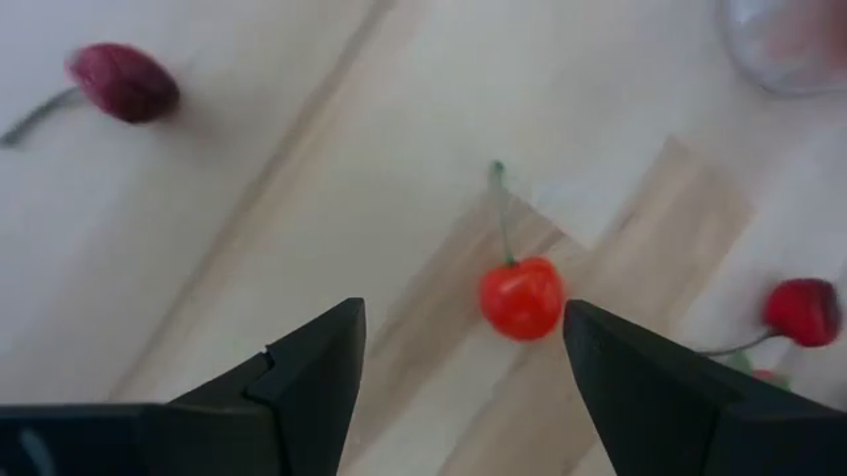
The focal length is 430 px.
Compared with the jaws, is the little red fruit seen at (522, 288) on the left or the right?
right
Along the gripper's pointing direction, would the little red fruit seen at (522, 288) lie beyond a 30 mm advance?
No
